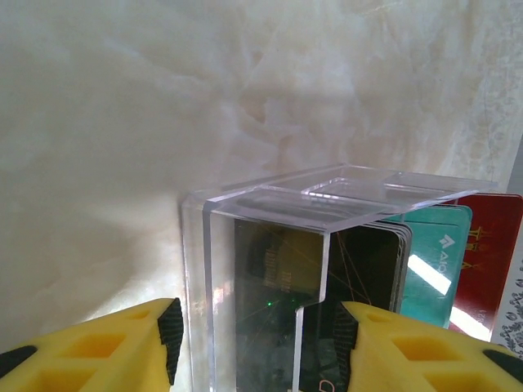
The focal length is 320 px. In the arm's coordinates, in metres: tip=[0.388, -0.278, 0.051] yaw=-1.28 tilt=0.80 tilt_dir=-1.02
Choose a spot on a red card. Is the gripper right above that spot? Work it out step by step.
Red card: pixel (496, 212)
Going straight down, the gripper lands at: (194, 275)
Offset right in the picture: about 0.097 m
Offset up in the picture: about 0.019 m
Picture right, in the arm's axes = (cos(yaw), sin(yaw)) = (cos(-1.28), sin(-1.28)) = (0.287, -0.958)
Picture up, in the arm's axes = (-sin(yaw), cos(yaw)) = (0.958, 0.287)
Move = offset right * picture right + offset up * picture up = 0.097 * (0.287, -0.958) + 0.019 * (0.958, 0.287) = (0.046, -0.087) m
Goal = tip + move = (0.388, -0.278) + (0.046, -0.087) = (0.434, -0.365) m
Length of the move = sqrt(0.046^2 + (-0.087)^2) = 0.098 m
Lined up (within 0.02 m)? 0.098 >= 0.02, so no
